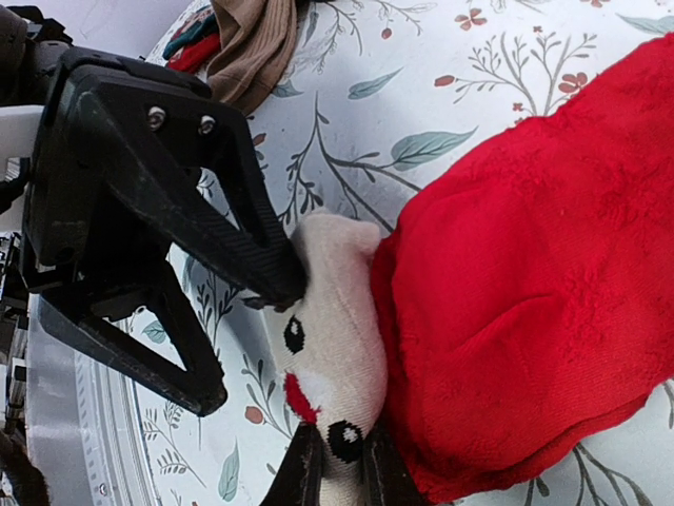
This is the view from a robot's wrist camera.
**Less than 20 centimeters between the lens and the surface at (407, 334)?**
Yep.

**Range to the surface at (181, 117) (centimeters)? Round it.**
9 centimeters.

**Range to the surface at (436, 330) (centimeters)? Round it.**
8 centimeters.

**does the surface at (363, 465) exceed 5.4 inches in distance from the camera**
Nope.

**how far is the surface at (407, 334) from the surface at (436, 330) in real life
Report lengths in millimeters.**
10 millimeters.

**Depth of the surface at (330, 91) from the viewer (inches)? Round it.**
6 inches.

